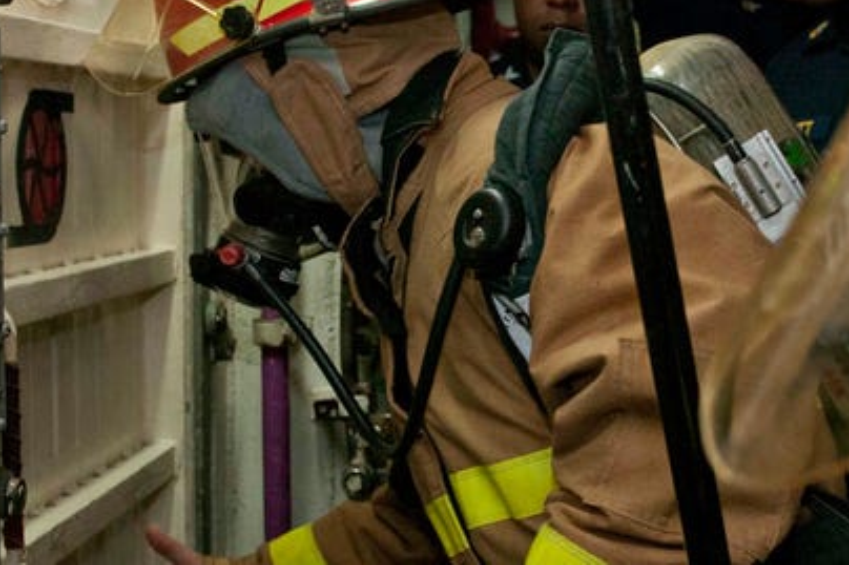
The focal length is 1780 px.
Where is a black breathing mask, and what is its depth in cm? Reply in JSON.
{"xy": [267, 242], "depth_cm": 184.7}
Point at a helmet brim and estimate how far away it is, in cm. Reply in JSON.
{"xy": [318, 24], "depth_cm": 170.6}
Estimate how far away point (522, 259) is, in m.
1.478
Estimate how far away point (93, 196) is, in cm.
203.2
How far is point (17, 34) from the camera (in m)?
1.789
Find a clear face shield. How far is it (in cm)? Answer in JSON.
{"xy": [137, 32], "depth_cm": 188.2}
